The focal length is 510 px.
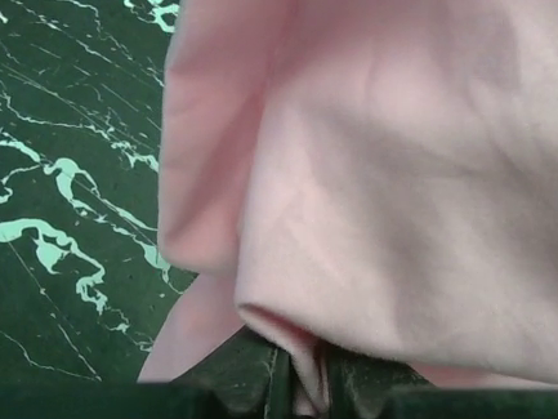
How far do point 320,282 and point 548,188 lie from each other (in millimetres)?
52

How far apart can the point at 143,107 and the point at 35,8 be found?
0.093 metres

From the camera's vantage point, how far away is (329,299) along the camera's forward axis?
0.321 ft

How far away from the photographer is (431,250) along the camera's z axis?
103 millimetres

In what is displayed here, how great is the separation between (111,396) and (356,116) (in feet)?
0.287

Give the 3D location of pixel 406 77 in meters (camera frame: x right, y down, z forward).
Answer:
(0.028, -0.029, 0.111)

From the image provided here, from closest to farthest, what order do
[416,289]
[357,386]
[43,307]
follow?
[357,386] → [416,289] → [43,307]

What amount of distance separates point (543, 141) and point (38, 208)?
0.281 meters

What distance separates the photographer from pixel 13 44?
1.071ft

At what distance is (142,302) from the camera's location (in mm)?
299

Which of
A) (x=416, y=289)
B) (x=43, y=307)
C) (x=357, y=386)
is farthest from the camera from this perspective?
(x=43, y=307)

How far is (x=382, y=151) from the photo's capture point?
107 millimetres

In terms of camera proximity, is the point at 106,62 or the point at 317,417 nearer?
the point at 317,417

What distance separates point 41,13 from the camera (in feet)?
1.095

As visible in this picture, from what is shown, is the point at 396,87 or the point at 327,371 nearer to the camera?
the point at 327,371

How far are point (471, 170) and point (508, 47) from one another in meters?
0.029

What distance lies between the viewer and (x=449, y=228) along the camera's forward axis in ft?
0.340

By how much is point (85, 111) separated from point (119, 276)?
105mm

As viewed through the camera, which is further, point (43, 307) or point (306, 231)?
point (43, 307)

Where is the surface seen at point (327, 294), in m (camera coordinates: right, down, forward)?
(0.010, 0.017, 0.098)

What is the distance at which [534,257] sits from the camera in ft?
0.334

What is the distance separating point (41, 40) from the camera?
330 millimetres

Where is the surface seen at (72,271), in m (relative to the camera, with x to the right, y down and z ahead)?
(-0.118, 0.036, 0.299)
